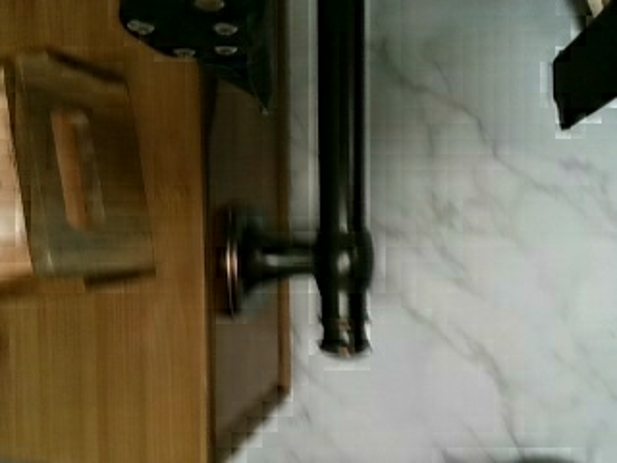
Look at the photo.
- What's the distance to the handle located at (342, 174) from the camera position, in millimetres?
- Depth: 264mm.
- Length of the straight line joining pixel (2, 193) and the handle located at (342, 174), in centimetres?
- That's roughly 13.6cm.
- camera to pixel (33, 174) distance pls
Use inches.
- Somewhere near 7.2in.
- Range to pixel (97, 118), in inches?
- About 8.6in.
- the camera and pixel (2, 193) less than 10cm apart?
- no
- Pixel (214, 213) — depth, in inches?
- Around 9.8in.
